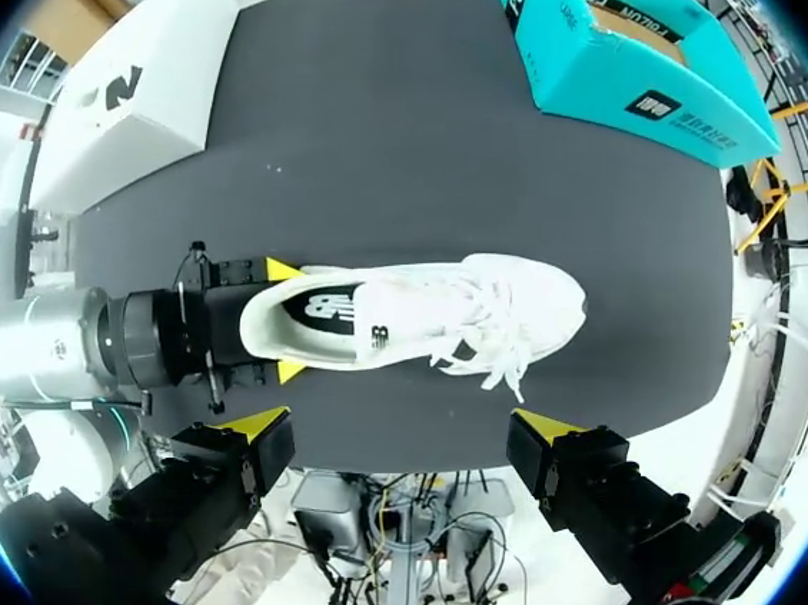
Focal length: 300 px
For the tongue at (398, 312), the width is 43 mm.
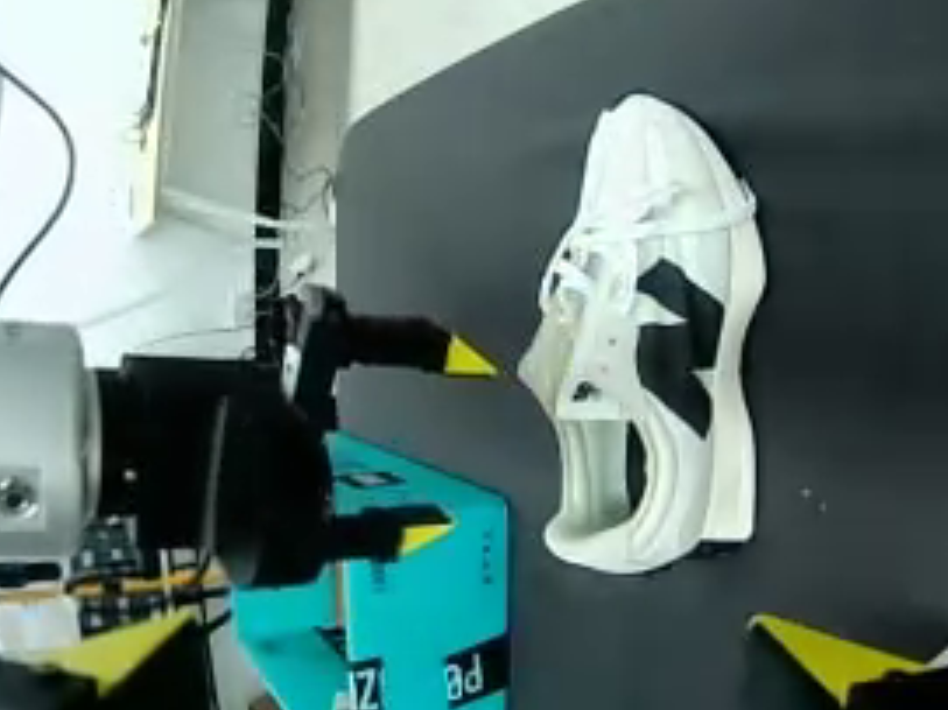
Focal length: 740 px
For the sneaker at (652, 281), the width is 120 mm.
